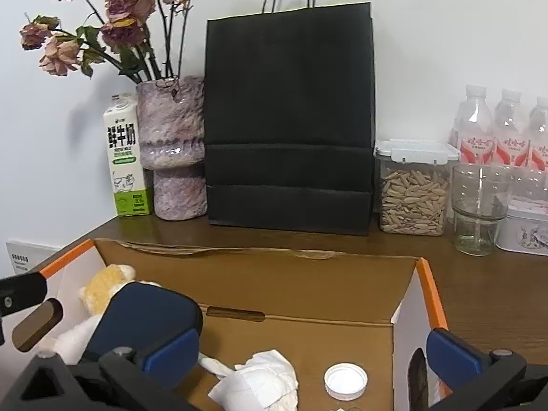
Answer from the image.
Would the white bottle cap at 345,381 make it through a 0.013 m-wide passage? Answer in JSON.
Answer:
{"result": false}
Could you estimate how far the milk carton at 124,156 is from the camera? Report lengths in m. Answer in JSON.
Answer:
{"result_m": 0.563}
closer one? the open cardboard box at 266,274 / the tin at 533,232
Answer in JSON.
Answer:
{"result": "open cardboard box"}
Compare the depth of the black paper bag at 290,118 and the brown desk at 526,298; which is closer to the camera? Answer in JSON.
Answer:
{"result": "brown desk"}
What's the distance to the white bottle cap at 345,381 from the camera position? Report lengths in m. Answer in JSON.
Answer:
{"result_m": 0.236}
